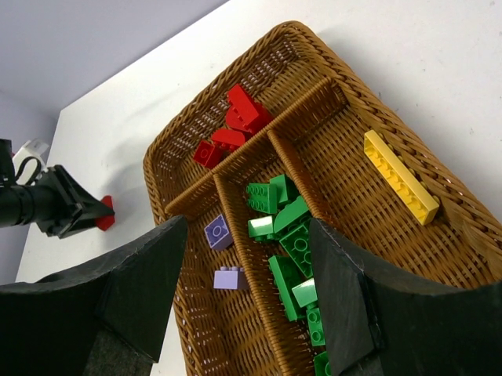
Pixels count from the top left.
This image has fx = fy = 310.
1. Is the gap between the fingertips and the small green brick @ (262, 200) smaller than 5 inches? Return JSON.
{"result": false}
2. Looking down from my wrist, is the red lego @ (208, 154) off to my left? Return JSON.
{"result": true}
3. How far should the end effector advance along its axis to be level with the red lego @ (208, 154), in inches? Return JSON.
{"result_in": 8.8}
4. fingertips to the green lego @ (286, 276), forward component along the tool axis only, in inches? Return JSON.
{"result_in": 1.8}
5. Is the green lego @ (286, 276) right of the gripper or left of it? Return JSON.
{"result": "right"}
